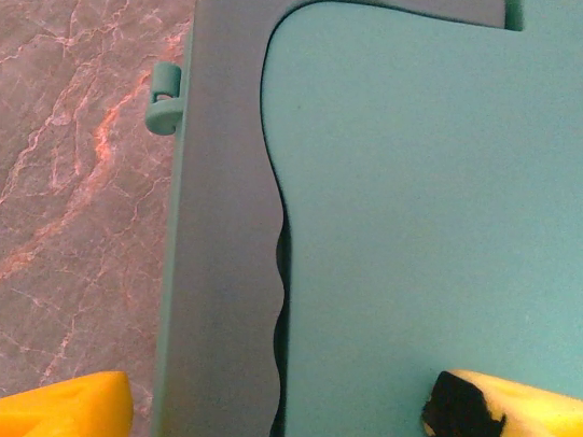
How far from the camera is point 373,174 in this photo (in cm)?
9.5

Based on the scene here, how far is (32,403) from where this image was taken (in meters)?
0.072

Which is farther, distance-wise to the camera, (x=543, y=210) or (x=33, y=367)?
(x=33, y=367)

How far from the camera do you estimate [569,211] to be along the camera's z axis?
10.3 cm

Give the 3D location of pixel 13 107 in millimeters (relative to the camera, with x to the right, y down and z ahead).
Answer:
(-153, -62, 230)

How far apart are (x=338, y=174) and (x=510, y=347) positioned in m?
0.054

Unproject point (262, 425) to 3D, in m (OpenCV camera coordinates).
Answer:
(-0.006, 0.040, 0.079)

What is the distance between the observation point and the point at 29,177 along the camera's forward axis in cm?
22.5

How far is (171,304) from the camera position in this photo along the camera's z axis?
8.1 centimetres

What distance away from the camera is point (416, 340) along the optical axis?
0.091m

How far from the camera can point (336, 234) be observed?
0.300ft

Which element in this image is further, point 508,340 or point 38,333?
point 38,333

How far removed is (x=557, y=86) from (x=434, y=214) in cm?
4.8

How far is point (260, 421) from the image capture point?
7.9 centimetres

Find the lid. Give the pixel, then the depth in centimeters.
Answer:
[445,191], 9.8 centimeters

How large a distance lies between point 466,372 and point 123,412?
2.86 inches

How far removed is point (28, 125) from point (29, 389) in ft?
0.461

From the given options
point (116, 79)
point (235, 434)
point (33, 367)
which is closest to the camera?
point (235, 434)
